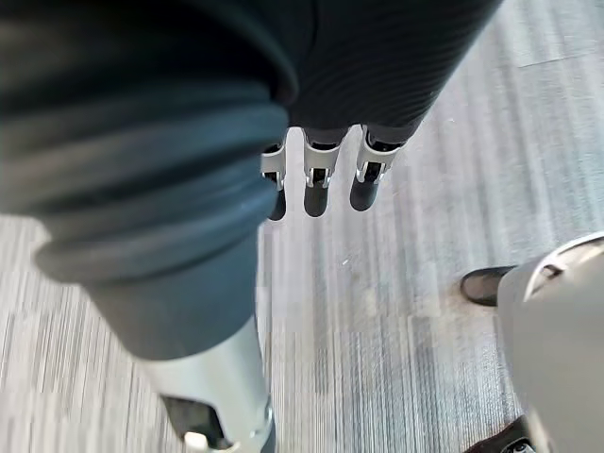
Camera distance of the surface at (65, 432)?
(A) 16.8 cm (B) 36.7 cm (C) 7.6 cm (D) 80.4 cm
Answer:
(D)
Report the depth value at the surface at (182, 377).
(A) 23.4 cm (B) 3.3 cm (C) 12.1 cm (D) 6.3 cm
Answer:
(D)
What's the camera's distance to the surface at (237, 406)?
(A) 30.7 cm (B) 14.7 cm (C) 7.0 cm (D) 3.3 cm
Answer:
(C)
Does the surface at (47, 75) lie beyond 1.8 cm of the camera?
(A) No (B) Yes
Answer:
(B)
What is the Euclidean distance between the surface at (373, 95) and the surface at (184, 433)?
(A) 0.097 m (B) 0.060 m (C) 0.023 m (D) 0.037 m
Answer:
(A)
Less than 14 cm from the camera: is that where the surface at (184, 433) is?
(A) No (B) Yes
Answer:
(B)
